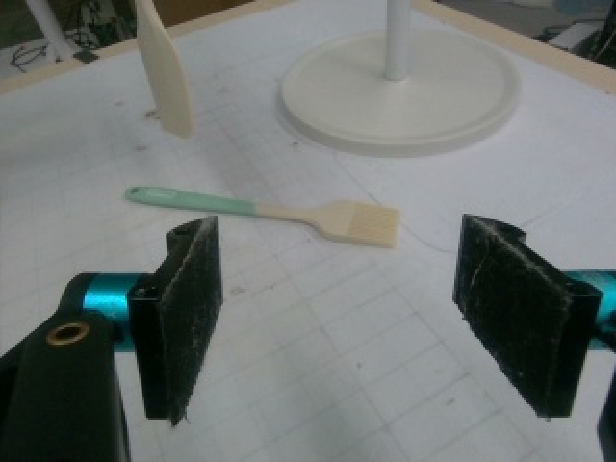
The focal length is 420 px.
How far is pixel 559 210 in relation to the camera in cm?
26.6

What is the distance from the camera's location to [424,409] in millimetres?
192

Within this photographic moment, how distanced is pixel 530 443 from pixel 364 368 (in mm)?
75

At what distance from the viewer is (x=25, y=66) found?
2.00 meters

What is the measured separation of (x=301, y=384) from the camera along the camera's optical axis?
0.672 feet

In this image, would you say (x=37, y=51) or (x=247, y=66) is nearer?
(x=247, y=66)

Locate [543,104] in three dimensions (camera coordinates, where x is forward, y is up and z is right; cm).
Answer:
(34.6, 10.3, 19.3)

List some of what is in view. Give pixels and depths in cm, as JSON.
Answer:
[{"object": "spatula blade", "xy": [162, 68], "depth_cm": 21.9}, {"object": "brush", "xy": [274, 210], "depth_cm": 28.3}]

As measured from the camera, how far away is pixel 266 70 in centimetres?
43.8

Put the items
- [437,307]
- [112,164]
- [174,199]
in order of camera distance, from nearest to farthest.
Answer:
[437,307]
[174,199]
[112,164]

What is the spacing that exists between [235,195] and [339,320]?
0.13 m

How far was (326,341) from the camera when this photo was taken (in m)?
0.22

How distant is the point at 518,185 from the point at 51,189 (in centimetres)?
35.6

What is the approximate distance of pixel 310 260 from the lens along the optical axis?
0.26 m

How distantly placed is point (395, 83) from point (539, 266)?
0.32 meters

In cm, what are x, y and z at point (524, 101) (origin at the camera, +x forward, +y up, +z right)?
(35.3, 10.9, 18.1)

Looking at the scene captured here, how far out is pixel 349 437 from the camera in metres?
0.19

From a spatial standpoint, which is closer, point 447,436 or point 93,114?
point 447,436
